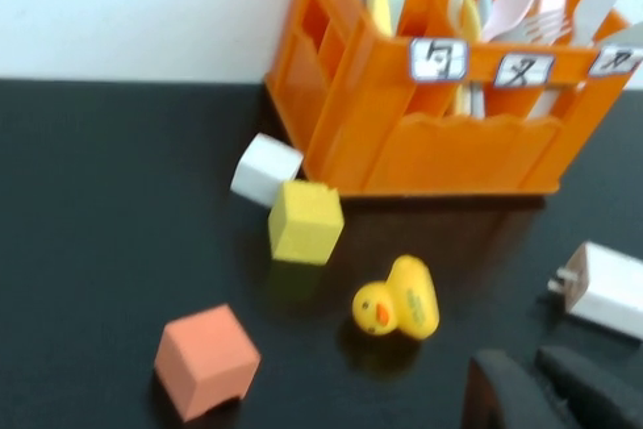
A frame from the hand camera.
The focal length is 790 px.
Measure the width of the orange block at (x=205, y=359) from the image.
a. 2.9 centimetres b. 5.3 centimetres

b

